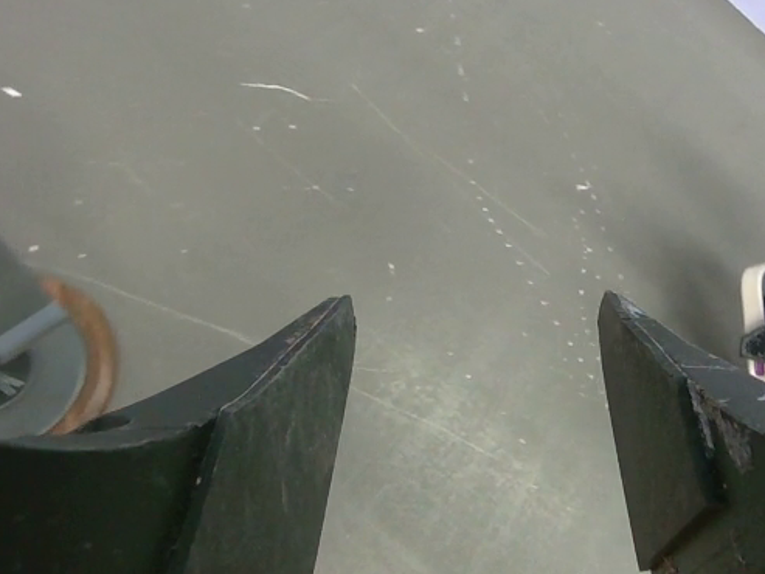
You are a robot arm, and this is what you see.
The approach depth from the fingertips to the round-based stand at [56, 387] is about 3.6 centimeters.
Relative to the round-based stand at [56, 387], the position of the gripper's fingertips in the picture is higher.
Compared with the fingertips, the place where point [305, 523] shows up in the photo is lower.
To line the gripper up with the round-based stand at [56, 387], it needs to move 18.4 centimeters left.
